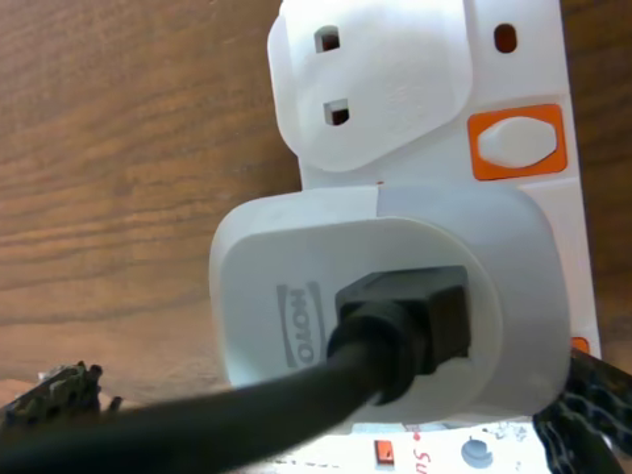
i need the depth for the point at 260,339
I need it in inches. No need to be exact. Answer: 3
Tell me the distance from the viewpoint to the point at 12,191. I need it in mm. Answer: 180
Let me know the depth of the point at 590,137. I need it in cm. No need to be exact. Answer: 11
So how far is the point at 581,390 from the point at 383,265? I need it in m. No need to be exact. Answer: 0.04
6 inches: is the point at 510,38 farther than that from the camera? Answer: no
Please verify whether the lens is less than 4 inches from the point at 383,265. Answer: yes
